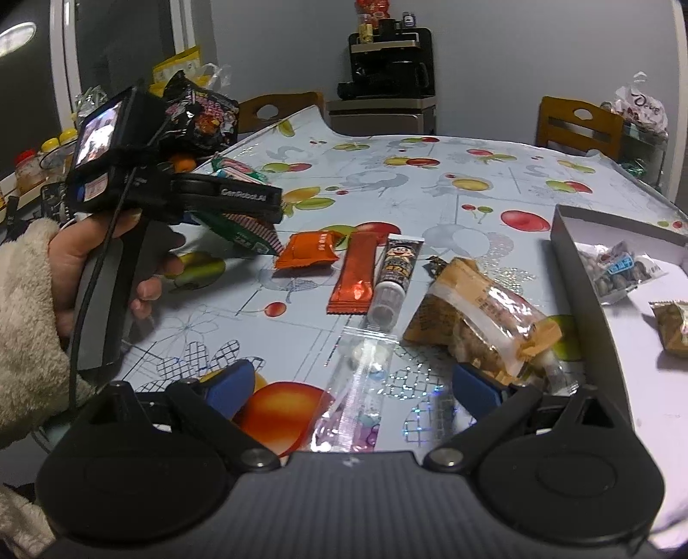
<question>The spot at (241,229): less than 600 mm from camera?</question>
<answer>Yes</answer>
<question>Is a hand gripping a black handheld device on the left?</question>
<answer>Yes, a hand on the left is holding a black device by its handle.</answer>
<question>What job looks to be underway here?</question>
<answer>It looks like someone is using handheld grippers to pick up small packaged items from the table, perhaps to sort them into the box.</answer>
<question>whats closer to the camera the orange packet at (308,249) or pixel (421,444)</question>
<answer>Pixel (421,444) is closer.</answer>
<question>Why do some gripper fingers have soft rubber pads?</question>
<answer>Soft pads add friction and conform to an object's shape, so it can be held securely without being crushed.</answer>
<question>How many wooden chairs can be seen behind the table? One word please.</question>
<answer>Two</answer>
